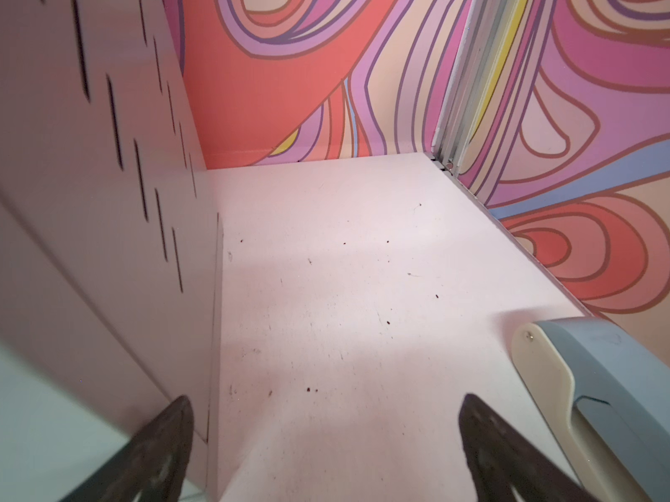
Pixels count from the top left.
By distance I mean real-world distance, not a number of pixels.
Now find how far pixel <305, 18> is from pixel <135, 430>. ~39.2 cm.
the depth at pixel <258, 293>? ~22.9 cm.
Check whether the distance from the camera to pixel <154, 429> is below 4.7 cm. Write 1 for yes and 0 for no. 0
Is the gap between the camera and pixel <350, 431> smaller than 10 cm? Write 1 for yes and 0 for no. 0
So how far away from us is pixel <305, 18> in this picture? ~32.5 cm.
